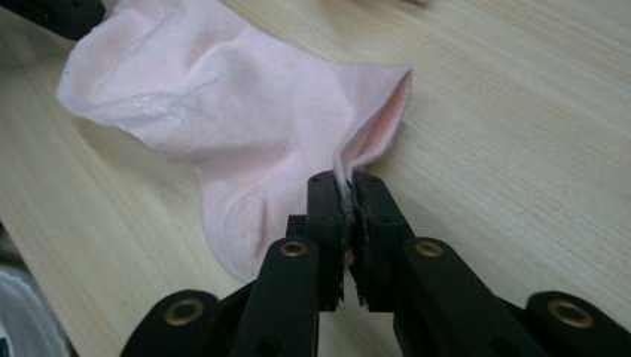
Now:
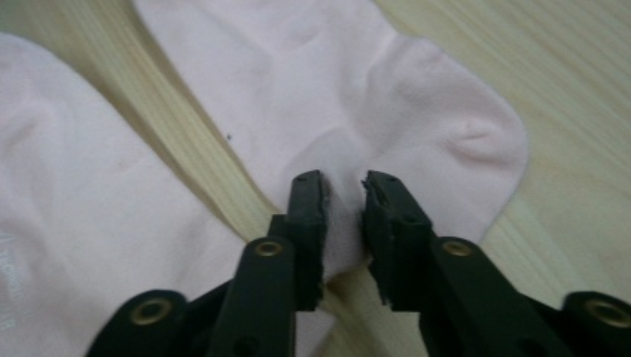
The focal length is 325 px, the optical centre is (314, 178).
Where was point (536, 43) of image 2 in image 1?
out of view
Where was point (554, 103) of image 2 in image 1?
out of view
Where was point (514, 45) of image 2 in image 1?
out of view
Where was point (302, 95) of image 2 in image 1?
out of view
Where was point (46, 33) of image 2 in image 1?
out of view
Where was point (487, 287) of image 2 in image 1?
on the gripper
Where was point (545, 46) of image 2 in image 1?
out of view
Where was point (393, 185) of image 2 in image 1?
on the gripper
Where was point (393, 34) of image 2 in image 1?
out of view
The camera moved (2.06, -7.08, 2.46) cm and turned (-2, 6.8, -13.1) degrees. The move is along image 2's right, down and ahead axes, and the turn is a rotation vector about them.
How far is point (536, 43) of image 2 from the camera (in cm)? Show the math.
In image 1: out of view, so can't triangulate
Depth by eye ≈ 13.8 cm
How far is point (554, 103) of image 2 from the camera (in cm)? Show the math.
In image 1: out of view, so can't triangulate
Depth by eye ≈ 12.9 cm
